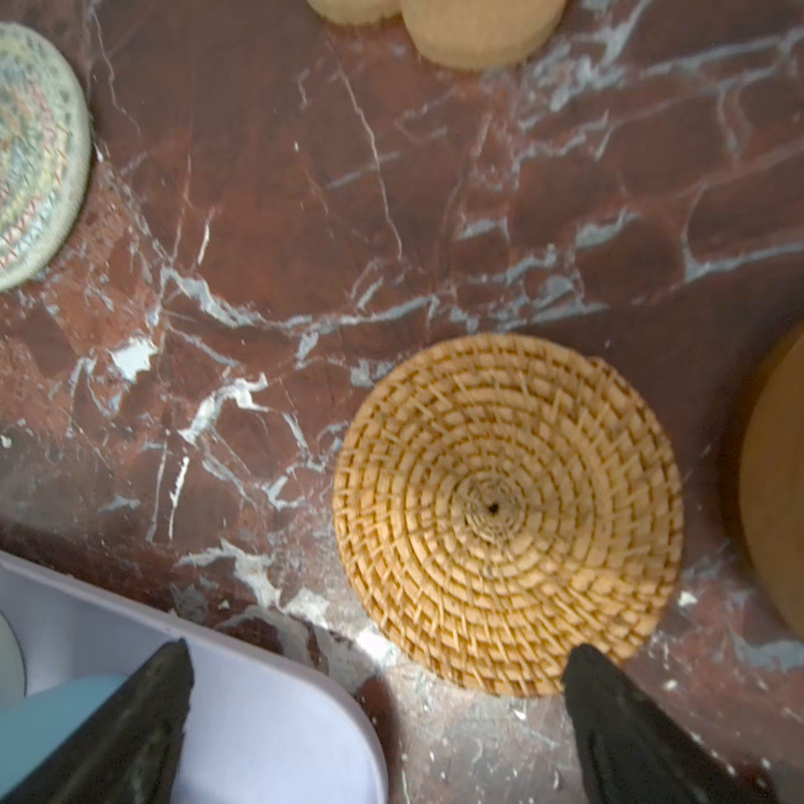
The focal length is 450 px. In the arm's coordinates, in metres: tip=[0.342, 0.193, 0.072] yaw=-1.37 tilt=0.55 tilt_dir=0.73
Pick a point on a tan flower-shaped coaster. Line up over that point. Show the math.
Tan flower-shaped coaster: at (470, 35)
Going straight down, the gripper lands at: (417, 567)
Offset right in the image ≈ 0.019 m
Offset up in the image ≈ 0.156 m
Image right, in the arm's axes = (cos(yaw), sin(yaw)) = (cos(-1.37), sin(-1.37)) = (0.199, -0.980)
Image up, in the arm's axes = (-sin(yaw), cos(yaw)) = (0.980, 0.199)
Move = offset right × image right + offset up × image up = 0.019 × (0.199, -0.980) + 0.156 × (0.980, 0.199) = (0.157, 0.012) m
Target = tip + move = (0.342, 0.193) + (0.157, 0.012) = (0.499, 0.205) m
Distance to move = √(0.157² + 0.012²) = 0.157 m
Lined up before the move (within 0.02 m)? 0.157 ≥ 0.02, so no
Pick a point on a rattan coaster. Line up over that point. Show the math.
Rattan coaster: at (510, 492)
Going straight down, the gripper lands at: (417, 567)
Offset right in the image ≈ 0.029 m
Offset up in the image ≈ 0.024 m
Image right, in the arm's axes = (cos(yaw), sin(yaw)) = (cos(-1.37), sin(-1.37)) = (0.199, -0.980)
Image up, in the arm's axes = (-sin(yaw), cos(yaw)) = (0.980, 0.199)
Move = offset right × image right + offset up × image up = 0.029 × (0.199, -0.980) + 0.024 × (0.980, 0.199) = (0.029, -0.024) m
Target = tip + move = (0.342, 0.193) + (0.029, -0.024) = (0.371, 0.169) m
Distance to move = √(0.029² + (-0.024)²) = 0.038 m
Lined up before the move (within 0.02 m)? 0.038 ≥ 0.02, so no
